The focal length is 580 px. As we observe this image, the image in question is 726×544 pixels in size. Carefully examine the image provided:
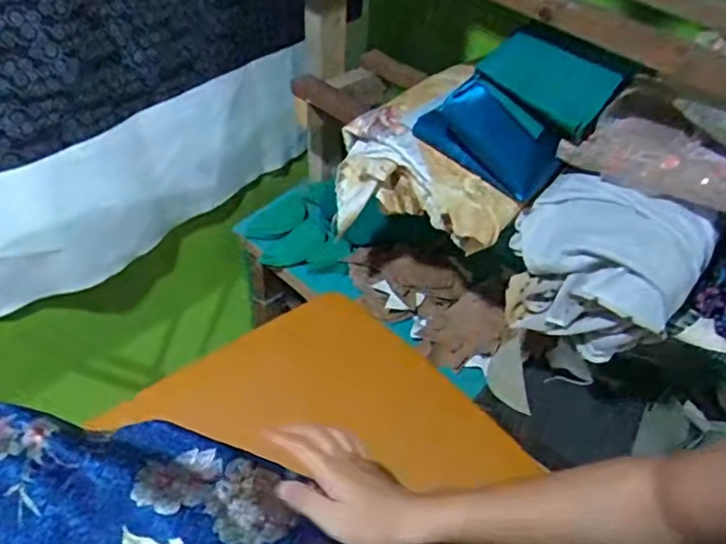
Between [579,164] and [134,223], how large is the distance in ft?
2.223

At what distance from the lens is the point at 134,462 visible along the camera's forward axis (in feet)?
1.579

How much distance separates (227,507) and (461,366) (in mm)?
481

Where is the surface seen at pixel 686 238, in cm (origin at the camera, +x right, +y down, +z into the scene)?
(31.6, -3.3, 56.4)

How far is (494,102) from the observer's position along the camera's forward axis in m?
0.628

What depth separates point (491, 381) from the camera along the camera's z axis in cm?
83.6

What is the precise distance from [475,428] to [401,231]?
380 millimetres

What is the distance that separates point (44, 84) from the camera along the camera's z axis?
26.86 inches

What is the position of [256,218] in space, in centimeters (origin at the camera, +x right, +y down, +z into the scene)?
(-18.9, -9.5, 102.0)

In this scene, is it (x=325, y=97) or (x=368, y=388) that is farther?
(x=325, y=97)

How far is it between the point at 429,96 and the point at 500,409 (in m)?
0.441

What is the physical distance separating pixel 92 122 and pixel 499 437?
2.162 feet

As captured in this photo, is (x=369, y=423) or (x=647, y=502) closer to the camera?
(x=647, y=502)

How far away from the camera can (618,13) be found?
627 mm

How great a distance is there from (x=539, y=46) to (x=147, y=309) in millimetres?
823

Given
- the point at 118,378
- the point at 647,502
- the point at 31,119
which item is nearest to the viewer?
the point at 647,502

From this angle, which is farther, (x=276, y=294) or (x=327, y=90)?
(x=276, y=294)

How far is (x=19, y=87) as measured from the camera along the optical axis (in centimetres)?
66.5

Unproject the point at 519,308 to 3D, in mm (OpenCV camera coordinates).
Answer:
(187, 43, 688)

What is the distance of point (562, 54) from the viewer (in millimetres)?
603

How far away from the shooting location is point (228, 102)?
923 mm

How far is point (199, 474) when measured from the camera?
486 millimetres

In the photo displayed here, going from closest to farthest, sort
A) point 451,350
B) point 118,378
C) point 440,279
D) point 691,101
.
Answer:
point 691,101 → point 451,350 → point 440,279 → point 118,378
